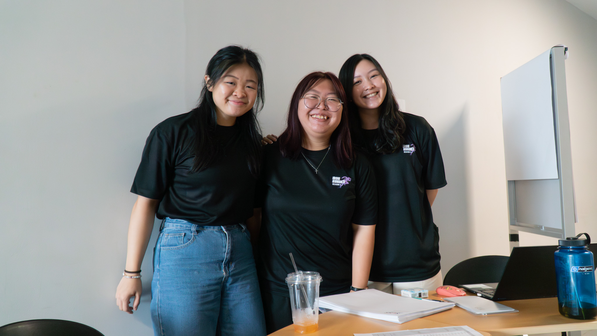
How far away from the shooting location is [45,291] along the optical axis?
1.50 meters

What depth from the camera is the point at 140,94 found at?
176 cm

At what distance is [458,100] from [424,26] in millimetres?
620

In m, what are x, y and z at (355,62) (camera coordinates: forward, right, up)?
(1.94, 0.31, 0.58)

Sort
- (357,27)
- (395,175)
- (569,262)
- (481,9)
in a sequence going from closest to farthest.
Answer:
(569,262) < (395,175) < (357,27) < (481,9)

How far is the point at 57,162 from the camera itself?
1545mm

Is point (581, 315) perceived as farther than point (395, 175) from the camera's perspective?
No

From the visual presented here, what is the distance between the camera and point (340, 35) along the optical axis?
7.90ft

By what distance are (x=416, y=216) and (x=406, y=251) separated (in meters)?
0.19

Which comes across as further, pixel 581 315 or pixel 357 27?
pixel 357 27

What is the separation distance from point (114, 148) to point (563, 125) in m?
2.40

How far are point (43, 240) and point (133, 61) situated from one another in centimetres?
90

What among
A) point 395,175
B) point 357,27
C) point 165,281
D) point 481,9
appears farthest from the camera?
point 481,9

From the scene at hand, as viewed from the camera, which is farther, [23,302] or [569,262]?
[23,302]

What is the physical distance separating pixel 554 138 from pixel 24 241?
2724 millimetres

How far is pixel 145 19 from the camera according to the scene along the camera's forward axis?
1786mm

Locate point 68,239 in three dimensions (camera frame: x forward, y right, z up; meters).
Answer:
(1.56, -1.01, -0.31)

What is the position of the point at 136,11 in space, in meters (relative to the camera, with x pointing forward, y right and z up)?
(1.76, -0.80, 0.78)

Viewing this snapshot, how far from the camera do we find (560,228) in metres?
2.05

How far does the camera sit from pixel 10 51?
1466 mm

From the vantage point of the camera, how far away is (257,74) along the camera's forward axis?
1668 millimetres

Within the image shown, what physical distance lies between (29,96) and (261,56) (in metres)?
1.18

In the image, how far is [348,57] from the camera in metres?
2.44
